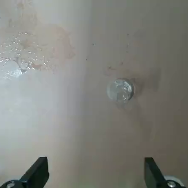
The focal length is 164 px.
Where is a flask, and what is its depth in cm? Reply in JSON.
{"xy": [120, 90], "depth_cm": 58.8}
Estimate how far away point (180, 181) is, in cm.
65.3
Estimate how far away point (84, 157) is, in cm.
64.6
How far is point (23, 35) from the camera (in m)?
0.565
